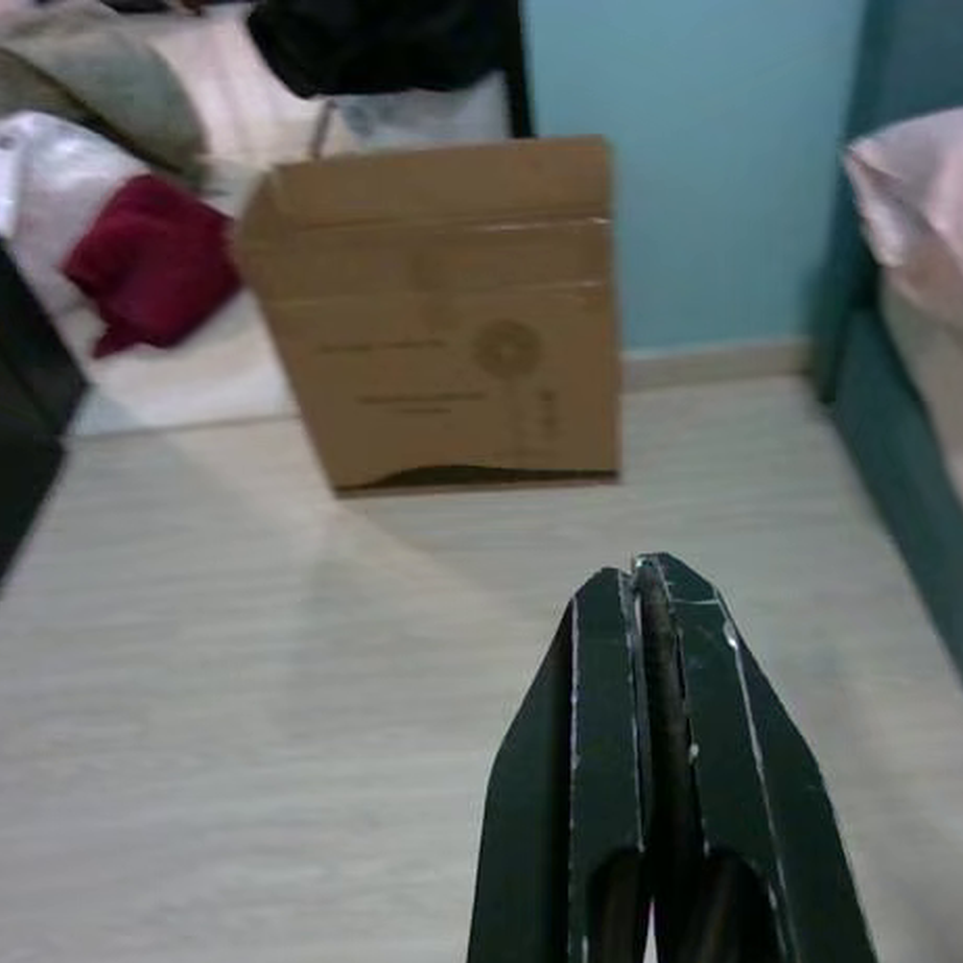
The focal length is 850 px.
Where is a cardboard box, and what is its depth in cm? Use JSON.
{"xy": [435, 283], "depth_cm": 94.5}
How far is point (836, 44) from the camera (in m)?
1.004
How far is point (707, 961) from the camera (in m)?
0.066
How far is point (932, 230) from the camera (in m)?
0.809
